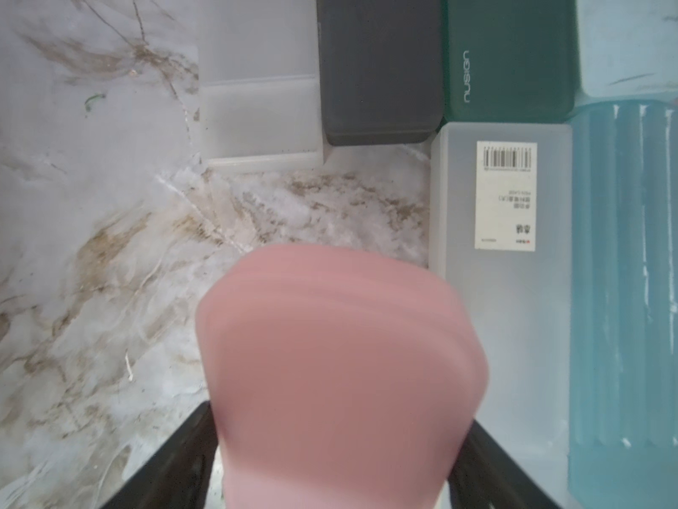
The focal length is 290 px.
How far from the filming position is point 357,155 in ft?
0.60

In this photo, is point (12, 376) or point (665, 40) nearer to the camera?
point (665, 40)

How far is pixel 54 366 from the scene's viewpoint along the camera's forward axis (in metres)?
0.18

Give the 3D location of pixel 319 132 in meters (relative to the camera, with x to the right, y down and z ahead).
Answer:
(-0.011, -0.065, 0.163)

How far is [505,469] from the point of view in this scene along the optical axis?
67 millimetres

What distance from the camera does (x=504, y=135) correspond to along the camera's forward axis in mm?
162

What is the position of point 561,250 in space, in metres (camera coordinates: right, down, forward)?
(0.124, -0.002, 0.163)

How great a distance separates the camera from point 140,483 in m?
0.06

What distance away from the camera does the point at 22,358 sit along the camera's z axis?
0.599 feet

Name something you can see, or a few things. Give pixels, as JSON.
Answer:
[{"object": "pink pencil case", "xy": [337, 344]}]

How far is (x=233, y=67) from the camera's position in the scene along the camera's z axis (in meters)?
0.16

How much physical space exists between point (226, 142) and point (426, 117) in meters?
0.11

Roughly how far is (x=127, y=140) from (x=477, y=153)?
0.721ft

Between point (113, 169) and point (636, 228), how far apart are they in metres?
0.32

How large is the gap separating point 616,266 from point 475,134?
0.350 ft

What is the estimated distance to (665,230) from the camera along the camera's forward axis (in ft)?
0.54

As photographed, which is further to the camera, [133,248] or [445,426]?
[133,248]

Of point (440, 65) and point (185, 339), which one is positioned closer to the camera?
point (440, 65)
